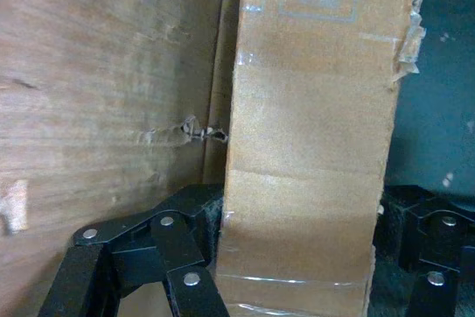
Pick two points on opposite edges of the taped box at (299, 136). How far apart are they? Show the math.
True span ≈ 5.2 cm
Opposite edges: (230, 130), (388, 145)
Span in pixels = sqrt((388 - 230)^2 + (145 - 130)^2) = 159 px
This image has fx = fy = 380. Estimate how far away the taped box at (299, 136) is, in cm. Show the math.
Distance = focal length * true span / span in pixels = 380 * 5.2 / 159 = 12.4 cm
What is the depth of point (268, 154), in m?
0.127
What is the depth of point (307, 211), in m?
0.129
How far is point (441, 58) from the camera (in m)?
0.274
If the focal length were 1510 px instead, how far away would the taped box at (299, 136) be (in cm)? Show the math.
Distance = focal length * true span / span in pixels = 1510 * 5.2 / 159 = 49.4 cm
